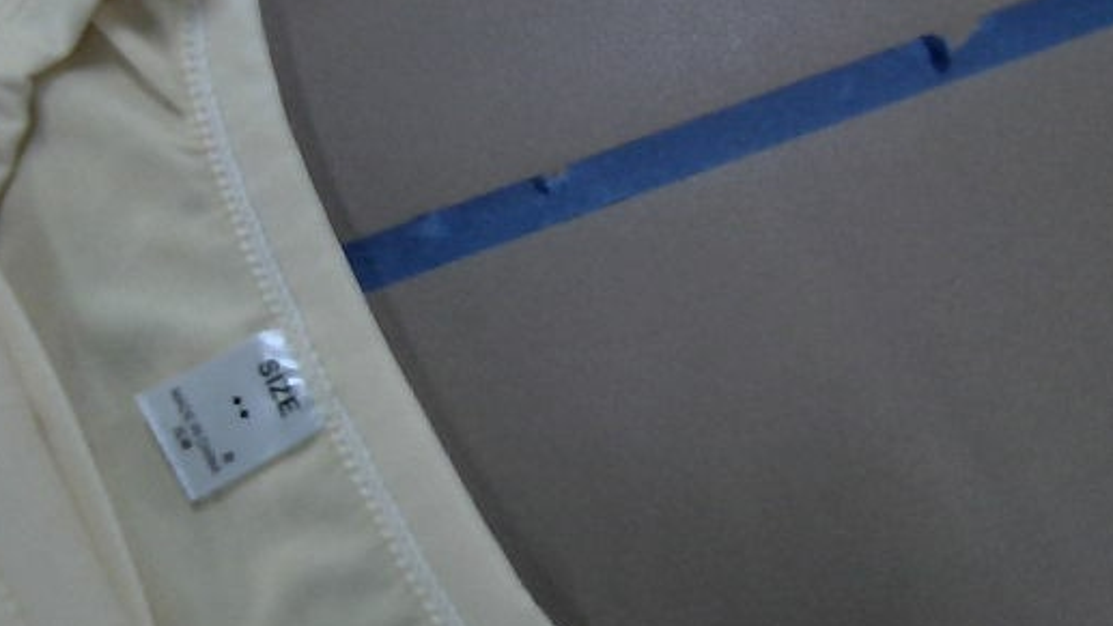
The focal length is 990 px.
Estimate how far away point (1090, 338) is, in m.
0.169
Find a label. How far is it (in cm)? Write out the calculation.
Position in the image: (237, 409)
Edges: (163, 450), (303, 379)
Span in pixels = √((303 − 163)² + (450 − 379)²) = 157 px
True span ≈ 2.7 cm
Depth = focal length × true span / span in pixels = 990 × 2.7 / 157 = 17.0 cm
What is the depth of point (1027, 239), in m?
0.172
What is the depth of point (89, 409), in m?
0.175
